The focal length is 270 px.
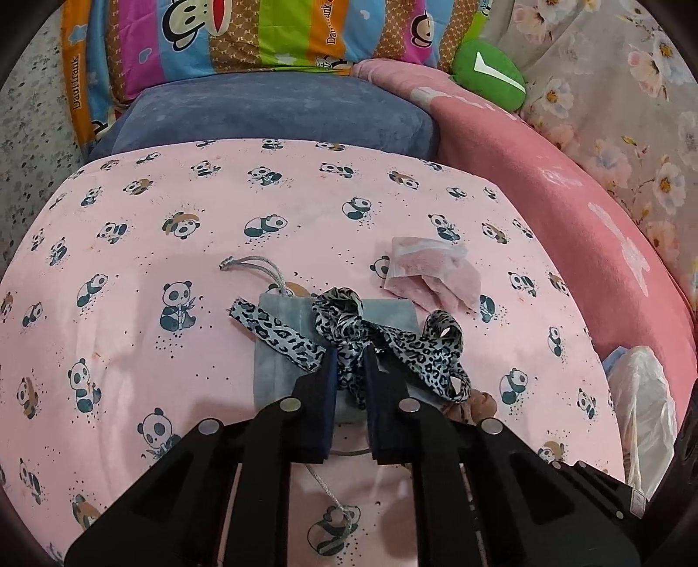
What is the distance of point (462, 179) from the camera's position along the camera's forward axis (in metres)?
0.329

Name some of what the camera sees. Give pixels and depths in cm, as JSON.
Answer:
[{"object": "panda-print sheet", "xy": [131, 244], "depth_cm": 15.8}, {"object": "leopard-print ribbon", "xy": [345, 332], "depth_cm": 12.7}, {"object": "grey pouch", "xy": [275, 377], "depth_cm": 12.4}, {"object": "crumpled pink plastic bag", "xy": [430, 275], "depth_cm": 16.5}]

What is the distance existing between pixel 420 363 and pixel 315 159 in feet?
0.775

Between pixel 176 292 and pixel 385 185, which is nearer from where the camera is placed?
pixel 176 292

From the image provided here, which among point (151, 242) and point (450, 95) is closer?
point (151, 242)

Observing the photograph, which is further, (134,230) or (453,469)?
(134,230)

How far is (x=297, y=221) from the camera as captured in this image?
20.2 cm

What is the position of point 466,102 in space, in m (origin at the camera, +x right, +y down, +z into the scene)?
(0.333, -0.517, 0.586)

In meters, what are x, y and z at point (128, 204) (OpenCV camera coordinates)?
(-0.210, -0.075, 0.183)

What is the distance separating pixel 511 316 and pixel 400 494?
16.0 cm

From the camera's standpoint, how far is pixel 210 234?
0.585 ft

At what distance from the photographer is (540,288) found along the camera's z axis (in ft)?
0.741

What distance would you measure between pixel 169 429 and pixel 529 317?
27.2 cm

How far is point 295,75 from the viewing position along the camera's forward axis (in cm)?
59.4

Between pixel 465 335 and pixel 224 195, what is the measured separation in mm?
222

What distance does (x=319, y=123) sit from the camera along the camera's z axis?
1.425 ft

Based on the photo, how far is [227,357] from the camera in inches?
5.14

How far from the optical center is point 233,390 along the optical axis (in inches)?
4.78
